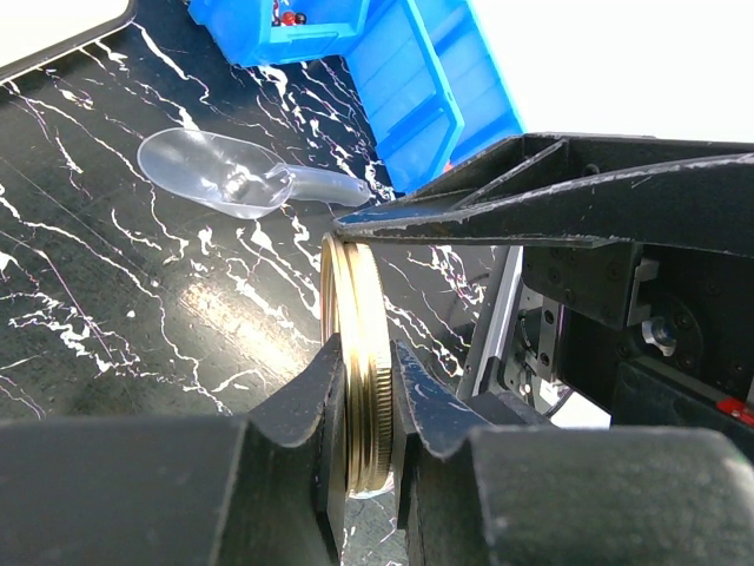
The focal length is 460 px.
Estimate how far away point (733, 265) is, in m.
0.130
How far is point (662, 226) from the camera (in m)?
0.107
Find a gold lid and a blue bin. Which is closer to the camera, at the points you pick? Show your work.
Gold lid: at (351, 289), depth: about 12.9 cm
Blue bin: at (239, 24), depth: about 38.5 cm
Comparison: 12.9 < 38.5
Answer: gold lid
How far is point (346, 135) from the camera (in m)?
0.503
